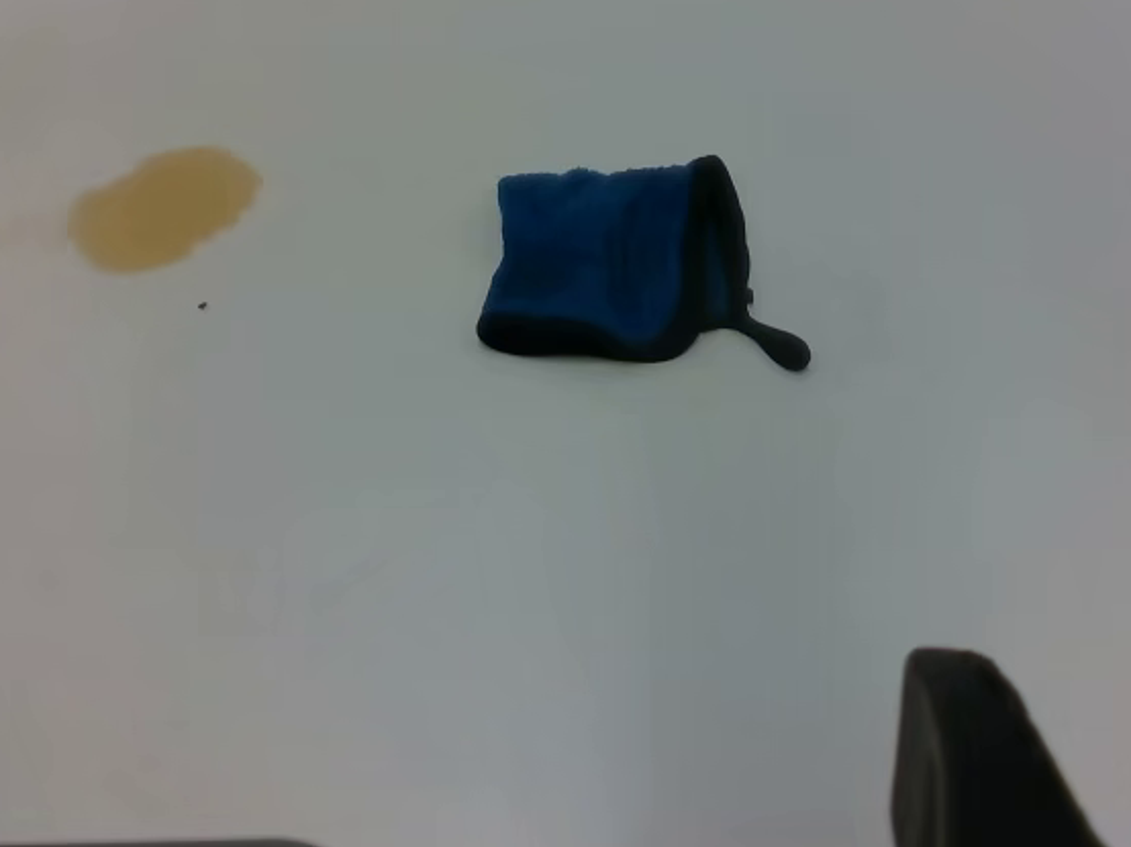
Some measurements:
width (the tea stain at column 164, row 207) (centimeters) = 9
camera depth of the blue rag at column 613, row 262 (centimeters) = 58
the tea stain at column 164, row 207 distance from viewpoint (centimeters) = 62
